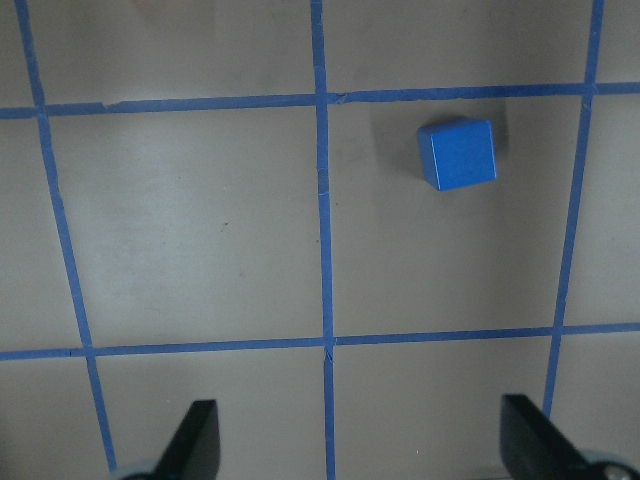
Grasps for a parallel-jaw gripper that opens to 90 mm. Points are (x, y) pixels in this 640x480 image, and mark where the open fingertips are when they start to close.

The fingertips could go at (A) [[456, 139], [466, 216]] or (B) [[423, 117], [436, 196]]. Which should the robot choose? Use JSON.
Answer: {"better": "B", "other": "finger_hits_object"}

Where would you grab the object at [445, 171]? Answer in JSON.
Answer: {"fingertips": [[439, 107], [455, 196]]}

